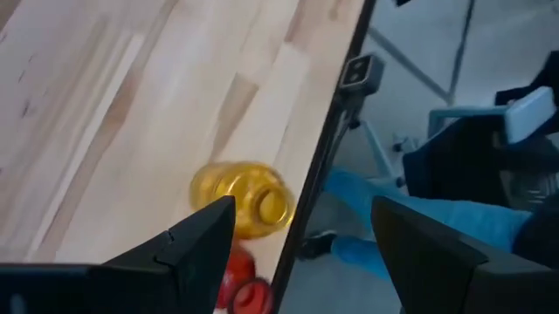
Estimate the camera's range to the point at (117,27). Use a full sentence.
From the viewpoint of this photo, the point at (117,27) is 26.2 centimeters away.
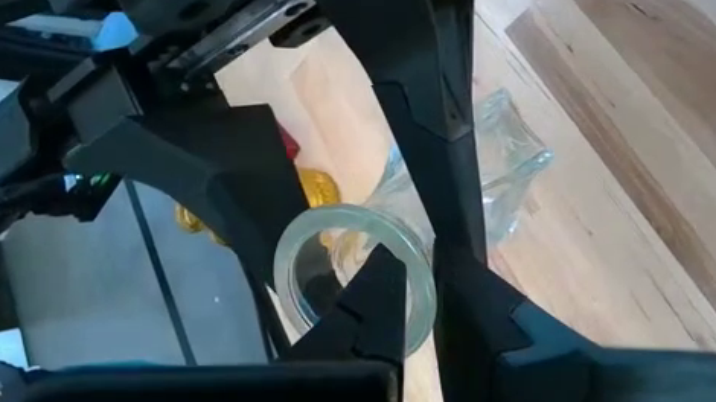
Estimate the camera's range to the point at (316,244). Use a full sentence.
From the viewpoint of this photo, the point at (316,244) is 12.4 centimeters away.
